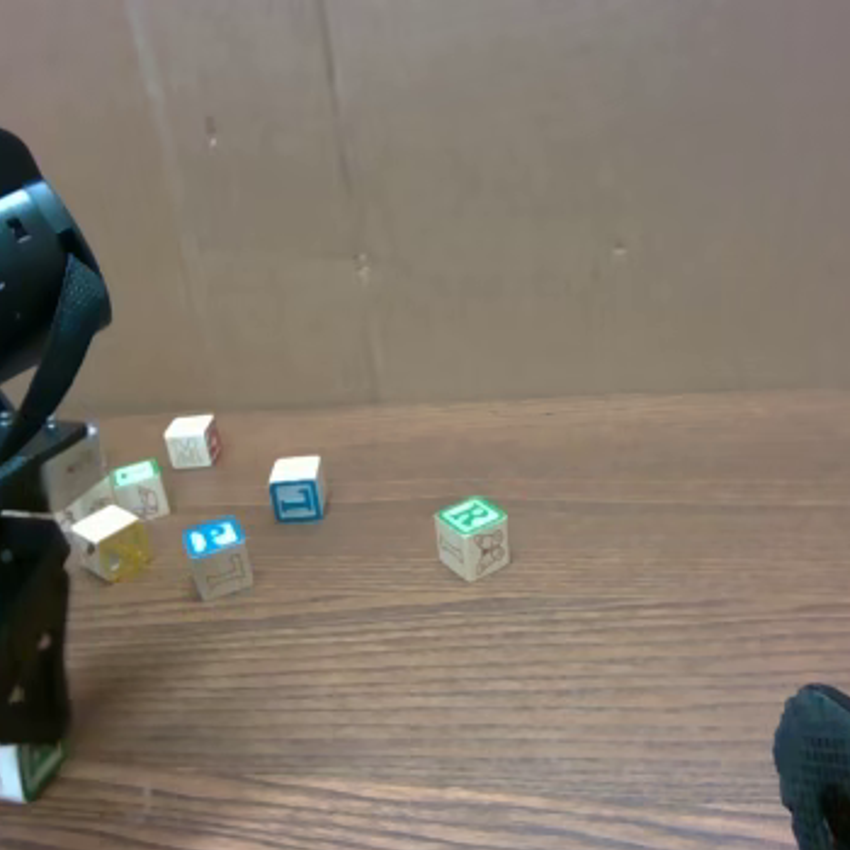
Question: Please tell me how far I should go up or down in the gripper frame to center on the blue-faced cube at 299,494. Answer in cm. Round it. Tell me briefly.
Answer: It's 17 centimetres down.

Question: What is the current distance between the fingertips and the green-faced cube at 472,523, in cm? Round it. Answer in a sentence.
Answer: Distance from the claw tips to the green-faced cube at 472,523 is estimated at 32 centimetres.

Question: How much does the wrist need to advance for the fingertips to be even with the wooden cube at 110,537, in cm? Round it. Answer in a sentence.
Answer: The approach-axis offset between the TCP and the wooden cube at 110,537 is 32 centimetres.

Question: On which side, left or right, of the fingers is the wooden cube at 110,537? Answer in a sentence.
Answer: In the photo, the wooden cube at 110,537 is found to the left of the gripper.

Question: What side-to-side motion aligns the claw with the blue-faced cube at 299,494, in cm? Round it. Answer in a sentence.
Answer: Seen from the wrist camera, the blue-faced cube at 299,494 is offset from the fingertips by 7 centimetres left.

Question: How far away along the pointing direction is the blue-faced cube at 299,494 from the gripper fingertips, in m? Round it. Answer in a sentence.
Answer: Moving straight along its axis, the tool tip reaches the level of the blue-faced cube at 299,494 after 0.36 metres.

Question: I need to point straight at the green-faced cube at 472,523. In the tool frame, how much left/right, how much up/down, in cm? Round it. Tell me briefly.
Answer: Go 3 centimetres right and 14 centimetres down.

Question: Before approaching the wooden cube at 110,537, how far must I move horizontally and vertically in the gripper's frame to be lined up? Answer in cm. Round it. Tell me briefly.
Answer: It's 17 centimetres left and 17 centimetres down.

